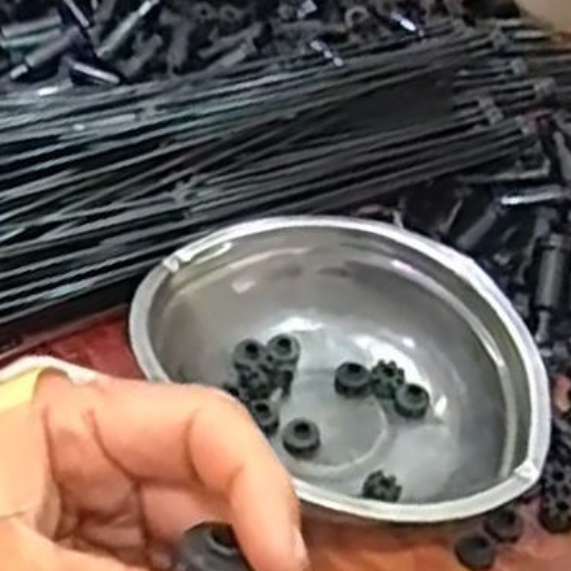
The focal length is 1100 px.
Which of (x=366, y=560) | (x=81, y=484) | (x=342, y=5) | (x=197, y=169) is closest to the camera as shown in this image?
(x=81, y=484)

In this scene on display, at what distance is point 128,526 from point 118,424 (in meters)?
0.038

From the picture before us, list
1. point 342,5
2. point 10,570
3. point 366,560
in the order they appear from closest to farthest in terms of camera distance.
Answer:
point 10,570
point 366,560
point 342,5

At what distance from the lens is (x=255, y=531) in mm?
235

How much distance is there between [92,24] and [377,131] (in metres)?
0.271

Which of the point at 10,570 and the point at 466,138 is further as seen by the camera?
the point at 466,138

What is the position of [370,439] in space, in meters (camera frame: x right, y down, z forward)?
(0.045, 0.083, 0.592)

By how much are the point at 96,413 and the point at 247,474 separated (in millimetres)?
41

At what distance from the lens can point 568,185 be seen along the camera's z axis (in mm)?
719

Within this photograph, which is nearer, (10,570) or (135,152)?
(10,570)

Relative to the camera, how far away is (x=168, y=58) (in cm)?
80.3

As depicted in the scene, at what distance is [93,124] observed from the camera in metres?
0.674

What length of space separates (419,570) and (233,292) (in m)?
0.189

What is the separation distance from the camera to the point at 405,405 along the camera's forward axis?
60.1cm

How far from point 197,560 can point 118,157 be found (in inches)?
17.92

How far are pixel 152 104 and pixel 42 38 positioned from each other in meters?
0.196

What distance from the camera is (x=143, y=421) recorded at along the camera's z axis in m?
0.254

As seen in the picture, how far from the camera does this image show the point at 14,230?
0.636 m

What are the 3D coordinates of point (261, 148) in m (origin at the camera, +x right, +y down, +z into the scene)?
(-0.015, -0.085, 0.679)

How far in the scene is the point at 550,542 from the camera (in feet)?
1.810

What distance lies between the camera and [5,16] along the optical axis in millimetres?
851

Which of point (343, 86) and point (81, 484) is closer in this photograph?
point (81, 484)

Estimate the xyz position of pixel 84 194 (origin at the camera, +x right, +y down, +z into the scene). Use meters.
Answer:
(-0.119, -0.054, 0.651)
